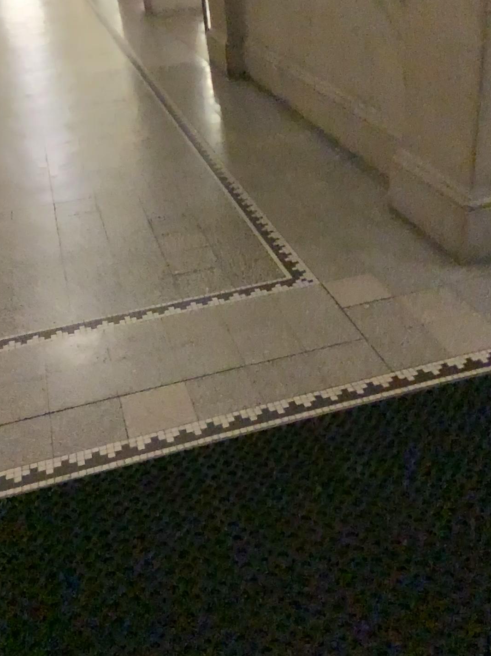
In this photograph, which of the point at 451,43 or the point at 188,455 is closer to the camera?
the point at 188,455

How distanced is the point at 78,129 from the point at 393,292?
2.74 metres

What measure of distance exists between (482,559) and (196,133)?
10.7ft

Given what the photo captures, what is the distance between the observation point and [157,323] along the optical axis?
251cm

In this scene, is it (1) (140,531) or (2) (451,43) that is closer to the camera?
(1) (140,531)

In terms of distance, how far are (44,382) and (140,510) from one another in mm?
664

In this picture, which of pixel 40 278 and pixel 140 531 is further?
pixel 40 278

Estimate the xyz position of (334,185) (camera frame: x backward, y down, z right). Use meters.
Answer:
(-3.45, -0.68, 0.42)

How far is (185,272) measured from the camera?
2.83 meters

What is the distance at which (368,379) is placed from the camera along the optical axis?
214 centimetres

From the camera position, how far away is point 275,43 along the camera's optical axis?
15.2 ft

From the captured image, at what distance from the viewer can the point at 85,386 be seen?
2239 mm

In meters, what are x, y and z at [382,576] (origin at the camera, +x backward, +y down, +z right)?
(-1.56, 0.52, 0.29)

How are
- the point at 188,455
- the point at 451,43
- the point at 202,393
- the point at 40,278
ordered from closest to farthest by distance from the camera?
the point at 188,455
the point at 202,393
the point at 451,43
the point at 40,278

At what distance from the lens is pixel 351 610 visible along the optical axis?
4.92 ft

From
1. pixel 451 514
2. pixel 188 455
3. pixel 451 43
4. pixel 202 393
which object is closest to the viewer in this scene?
pixel 451 514

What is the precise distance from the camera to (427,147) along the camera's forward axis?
2.81 m

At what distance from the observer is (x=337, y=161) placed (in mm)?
3721

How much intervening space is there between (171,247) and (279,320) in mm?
757

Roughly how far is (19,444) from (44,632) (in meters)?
0.62

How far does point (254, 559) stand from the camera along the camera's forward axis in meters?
1.63

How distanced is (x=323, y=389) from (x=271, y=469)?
0.34 metres

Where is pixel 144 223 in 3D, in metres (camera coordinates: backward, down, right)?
(-3.24, -0.46, -0.45)
